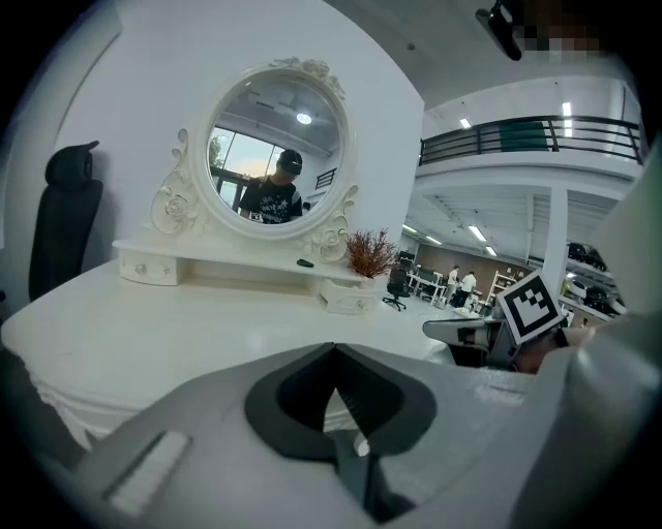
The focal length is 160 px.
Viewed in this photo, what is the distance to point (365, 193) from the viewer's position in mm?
600

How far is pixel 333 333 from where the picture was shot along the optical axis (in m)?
0.323

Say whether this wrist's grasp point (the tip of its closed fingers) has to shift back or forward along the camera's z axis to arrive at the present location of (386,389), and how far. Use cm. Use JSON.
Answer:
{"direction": "back", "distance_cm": 5.1}

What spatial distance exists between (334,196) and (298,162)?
0.172 m

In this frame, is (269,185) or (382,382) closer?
(382,382)

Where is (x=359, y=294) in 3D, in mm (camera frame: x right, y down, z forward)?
(74, 84, 421)

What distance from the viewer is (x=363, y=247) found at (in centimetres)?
57.1

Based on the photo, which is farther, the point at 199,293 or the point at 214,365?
the point at 199,293

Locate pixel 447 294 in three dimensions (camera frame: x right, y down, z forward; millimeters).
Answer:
(3852, 1022, 4518)

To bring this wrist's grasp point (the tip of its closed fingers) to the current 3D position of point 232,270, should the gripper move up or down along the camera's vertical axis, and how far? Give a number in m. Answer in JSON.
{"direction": "up", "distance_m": 0.037}

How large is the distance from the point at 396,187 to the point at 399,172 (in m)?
0.086

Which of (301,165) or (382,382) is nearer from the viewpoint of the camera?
(382,382)

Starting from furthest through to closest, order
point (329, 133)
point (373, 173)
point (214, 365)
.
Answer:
point (373, 173)
point (329, 133)
point (214, 365)

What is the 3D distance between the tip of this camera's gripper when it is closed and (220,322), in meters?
0.254

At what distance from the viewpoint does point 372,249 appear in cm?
56.7

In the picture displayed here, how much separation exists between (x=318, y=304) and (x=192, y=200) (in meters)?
0.464

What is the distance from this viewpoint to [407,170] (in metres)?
0.700

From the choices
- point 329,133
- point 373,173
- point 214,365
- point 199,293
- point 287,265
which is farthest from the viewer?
point 373,173

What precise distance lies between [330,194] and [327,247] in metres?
0.188

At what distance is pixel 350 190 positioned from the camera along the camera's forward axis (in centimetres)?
53.9

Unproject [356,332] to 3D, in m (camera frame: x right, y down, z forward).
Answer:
(0.056, 0.160, 0.349)

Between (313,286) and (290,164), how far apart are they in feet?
1.363

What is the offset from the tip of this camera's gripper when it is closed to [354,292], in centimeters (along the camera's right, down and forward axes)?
(5.0, 2.2, 30.1)

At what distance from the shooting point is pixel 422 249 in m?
5.031

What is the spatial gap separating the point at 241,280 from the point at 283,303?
0.547 feet

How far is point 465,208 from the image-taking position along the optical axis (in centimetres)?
273.7

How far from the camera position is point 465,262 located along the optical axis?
4194 mm
